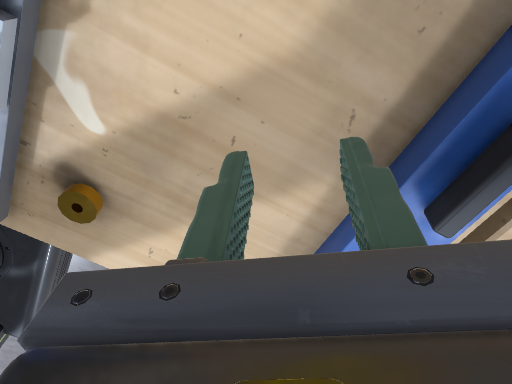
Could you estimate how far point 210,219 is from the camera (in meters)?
0.117

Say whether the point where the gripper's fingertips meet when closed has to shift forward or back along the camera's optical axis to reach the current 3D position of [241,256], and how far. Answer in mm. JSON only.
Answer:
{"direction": "back", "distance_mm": 37}

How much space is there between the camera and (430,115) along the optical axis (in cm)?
22.1

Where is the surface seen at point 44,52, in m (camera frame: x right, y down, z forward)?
(-0.131, -0.087, 0.219)

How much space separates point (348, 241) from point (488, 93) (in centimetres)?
12.0

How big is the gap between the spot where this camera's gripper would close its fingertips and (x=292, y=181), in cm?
9.3

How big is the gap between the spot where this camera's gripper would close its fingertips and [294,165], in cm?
8.6

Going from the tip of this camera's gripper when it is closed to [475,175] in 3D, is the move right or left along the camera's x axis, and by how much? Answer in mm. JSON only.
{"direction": "right", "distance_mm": 104}

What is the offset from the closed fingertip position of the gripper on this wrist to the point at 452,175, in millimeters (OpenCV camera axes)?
(99, 3, 49)

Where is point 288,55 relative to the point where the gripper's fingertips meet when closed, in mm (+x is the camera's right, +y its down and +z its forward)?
(1, -68, 46)

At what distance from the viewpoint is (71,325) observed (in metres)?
0.072

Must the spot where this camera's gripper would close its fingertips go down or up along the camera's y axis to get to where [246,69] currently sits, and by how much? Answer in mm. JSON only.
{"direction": "up", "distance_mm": 61}

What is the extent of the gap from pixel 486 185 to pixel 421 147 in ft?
0.140

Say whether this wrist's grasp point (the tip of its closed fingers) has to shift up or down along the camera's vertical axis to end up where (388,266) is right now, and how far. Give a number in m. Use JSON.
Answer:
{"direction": "down", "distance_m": 0.028}

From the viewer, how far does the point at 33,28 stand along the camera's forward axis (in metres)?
0.205

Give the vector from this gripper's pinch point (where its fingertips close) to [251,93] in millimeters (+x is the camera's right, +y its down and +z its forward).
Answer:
(-21, -49, 60)

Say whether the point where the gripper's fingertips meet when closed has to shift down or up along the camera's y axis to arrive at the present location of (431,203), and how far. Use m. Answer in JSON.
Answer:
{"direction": "down", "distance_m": 0.020}

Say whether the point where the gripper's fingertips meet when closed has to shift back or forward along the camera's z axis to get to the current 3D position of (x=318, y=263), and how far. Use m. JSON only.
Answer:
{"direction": "back", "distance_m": 0.088}

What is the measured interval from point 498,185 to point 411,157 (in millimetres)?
50

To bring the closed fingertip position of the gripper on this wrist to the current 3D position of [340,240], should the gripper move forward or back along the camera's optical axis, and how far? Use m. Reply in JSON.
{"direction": "forward", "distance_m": 0.096}
